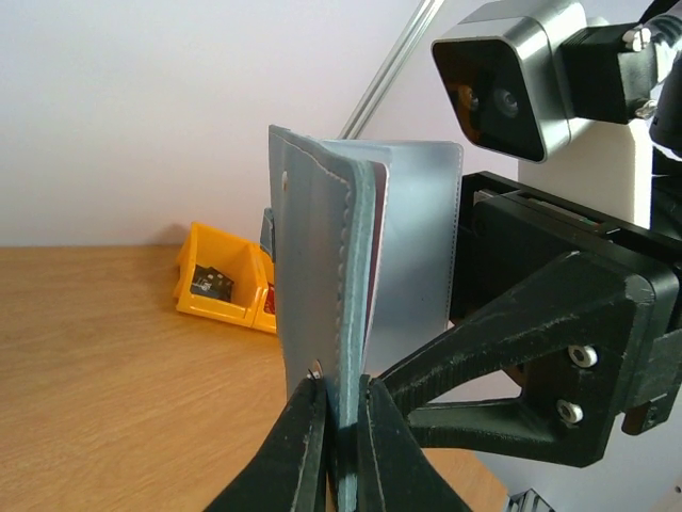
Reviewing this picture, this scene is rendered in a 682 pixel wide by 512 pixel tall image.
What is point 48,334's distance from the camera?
488mm

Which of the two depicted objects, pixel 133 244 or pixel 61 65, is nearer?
pixel 61 65

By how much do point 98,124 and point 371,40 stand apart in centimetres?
51.2

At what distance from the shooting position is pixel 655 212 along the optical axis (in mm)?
148

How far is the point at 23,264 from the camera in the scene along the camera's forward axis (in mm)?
550

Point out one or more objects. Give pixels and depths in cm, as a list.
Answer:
- holder [314,267]: 10.8 cm

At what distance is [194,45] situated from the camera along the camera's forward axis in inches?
22.07

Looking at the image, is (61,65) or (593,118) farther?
(61,65)

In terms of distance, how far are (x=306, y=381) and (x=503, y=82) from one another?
100 millimetres

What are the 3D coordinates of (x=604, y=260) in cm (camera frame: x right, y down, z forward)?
(7.1, 0.2, 10.9)

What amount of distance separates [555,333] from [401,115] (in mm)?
832

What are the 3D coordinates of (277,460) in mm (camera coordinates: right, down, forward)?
(-9, 30, 60)

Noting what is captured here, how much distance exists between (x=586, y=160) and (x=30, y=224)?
2.161ft

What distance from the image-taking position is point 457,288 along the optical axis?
180mm

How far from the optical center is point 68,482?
0.38 meters

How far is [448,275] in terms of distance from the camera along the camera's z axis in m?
0.17

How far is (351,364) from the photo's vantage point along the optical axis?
0.277 ft

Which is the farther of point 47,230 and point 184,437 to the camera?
point 47,230
